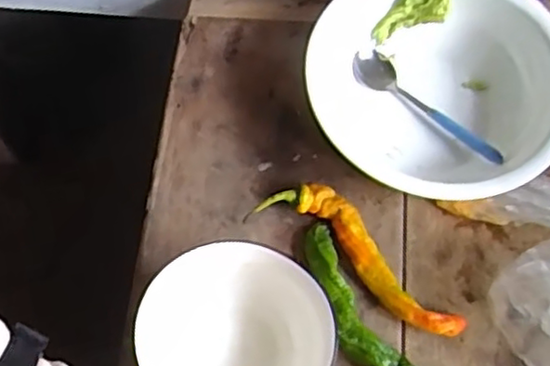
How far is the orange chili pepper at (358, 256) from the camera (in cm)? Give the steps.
Endpoints: (274, 193), (466, 328)
Physical size ~ 21.0 cm
Size in pixels = sqrt((466 - 274)**2 + (328 - 193)**2) = 235 px
Focal length ~ 660 px
Distance from the camera = focal length * physical size / size in pixels = 660 * 21.0 / 235 = 59.0 cm
